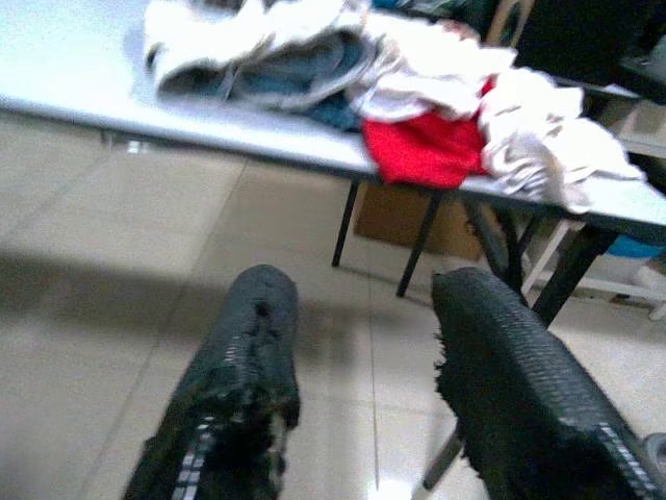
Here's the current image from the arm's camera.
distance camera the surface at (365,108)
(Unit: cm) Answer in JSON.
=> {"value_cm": 47.9}
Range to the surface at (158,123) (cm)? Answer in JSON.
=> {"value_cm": 40.6}
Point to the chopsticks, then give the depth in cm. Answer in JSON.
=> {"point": null, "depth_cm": null}
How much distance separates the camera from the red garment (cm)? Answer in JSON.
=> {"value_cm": 46.9}
